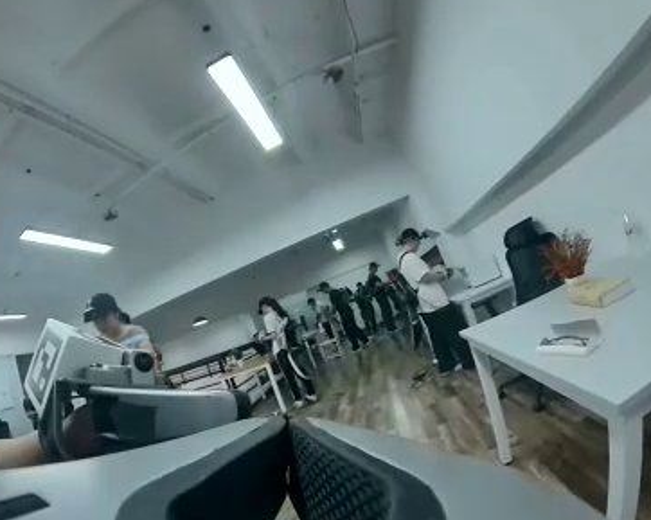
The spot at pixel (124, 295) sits 161 inches from the camera.
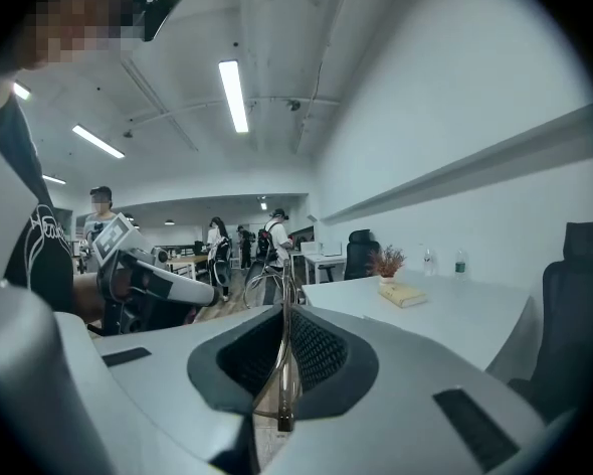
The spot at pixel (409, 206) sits 46 inches from the camera.
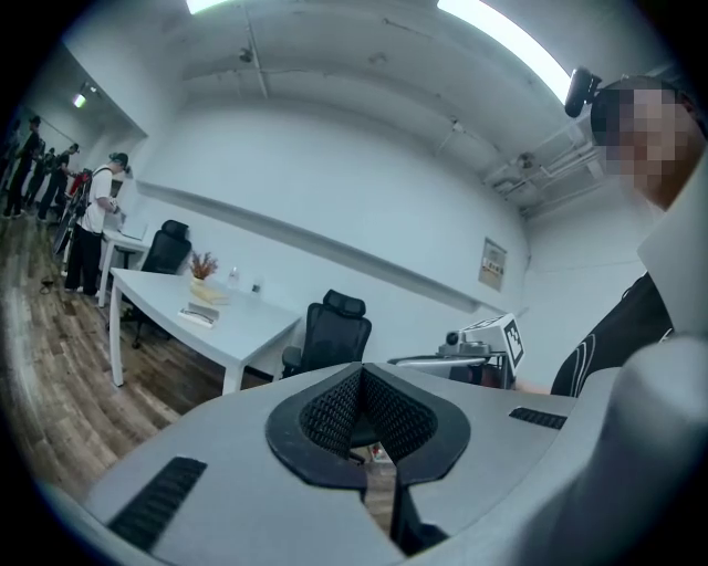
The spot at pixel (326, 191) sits 55 inches from the camera.
